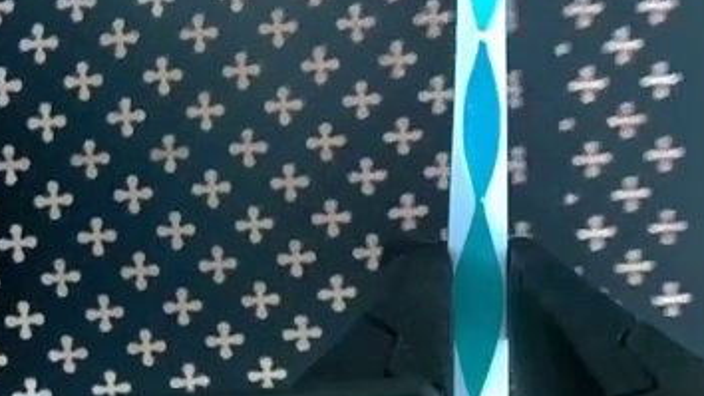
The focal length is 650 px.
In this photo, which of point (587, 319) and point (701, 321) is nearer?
point (587, 319)

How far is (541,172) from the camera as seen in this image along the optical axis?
13.0 centimetres

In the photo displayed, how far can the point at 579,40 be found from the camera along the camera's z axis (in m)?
0.126

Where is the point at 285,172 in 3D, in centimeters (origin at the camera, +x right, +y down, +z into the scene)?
(-1.3, -0.5, 13.1)

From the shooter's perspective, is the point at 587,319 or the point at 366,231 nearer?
the point at 587,319

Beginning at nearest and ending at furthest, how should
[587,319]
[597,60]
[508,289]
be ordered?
[587,319] → [508,289] → [597,60]

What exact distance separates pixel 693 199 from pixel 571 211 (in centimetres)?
2.7

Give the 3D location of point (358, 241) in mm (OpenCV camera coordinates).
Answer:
(2, 9, 133)

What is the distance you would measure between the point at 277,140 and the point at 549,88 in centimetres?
5.6

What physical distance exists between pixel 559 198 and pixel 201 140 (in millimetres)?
73

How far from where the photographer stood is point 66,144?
13.2 cm

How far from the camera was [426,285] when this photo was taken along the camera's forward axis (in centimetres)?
8.5

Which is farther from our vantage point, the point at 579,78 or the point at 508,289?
the point at 579,78

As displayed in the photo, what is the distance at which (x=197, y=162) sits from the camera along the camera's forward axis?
131 mm

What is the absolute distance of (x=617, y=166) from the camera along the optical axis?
129 millimetres

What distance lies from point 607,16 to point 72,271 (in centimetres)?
12.0

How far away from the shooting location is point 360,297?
0.135 m

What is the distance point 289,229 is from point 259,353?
2.6cm

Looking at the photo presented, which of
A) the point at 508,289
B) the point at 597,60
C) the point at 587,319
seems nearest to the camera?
the point at 587,319

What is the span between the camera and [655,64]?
4.97 inches

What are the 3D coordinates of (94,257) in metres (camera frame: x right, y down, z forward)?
(-0.051, 0.012, 0.135)

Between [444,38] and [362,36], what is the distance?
0.016 metres

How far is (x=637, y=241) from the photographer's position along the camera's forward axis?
0.131 m
